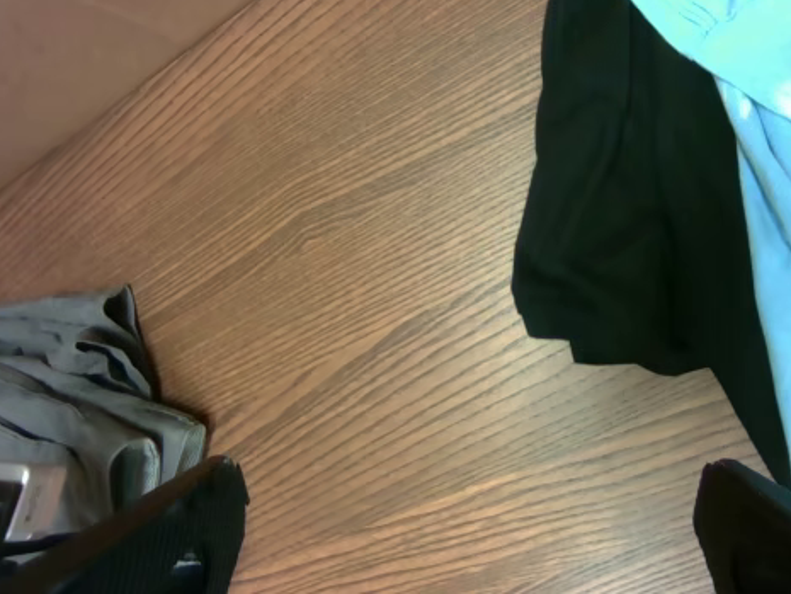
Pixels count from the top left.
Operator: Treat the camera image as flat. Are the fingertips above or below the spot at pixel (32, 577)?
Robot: above
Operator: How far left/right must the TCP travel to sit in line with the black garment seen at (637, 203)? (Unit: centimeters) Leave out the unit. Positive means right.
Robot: 9.4
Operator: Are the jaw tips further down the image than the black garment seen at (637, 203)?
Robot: yes
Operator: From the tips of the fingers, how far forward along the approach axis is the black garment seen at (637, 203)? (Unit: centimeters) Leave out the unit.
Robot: 23.6
